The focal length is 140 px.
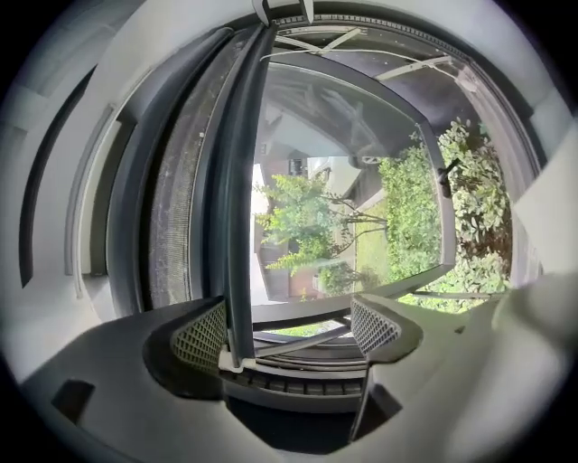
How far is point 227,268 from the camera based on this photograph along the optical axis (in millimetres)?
78

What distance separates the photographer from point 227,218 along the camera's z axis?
8.2cm

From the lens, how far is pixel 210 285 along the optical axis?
8.1 cm

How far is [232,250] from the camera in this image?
80 mm

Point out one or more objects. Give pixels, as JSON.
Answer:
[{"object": "insect screen bar", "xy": [239, 181]}]

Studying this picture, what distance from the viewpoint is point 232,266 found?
0.259ft

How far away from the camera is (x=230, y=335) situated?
0.247 ft

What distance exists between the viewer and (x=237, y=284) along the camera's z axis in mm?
79
